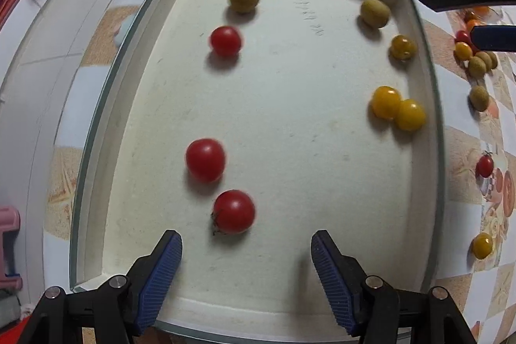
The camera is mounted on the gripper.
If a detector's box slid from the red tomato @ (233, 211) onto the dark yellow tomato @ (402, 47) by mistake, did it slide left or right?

right

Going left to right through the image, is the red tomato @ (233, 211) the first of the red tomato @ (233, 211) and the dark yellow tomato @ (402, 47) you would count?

yes

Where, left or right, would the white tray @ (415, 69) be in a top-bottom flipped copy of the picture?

right

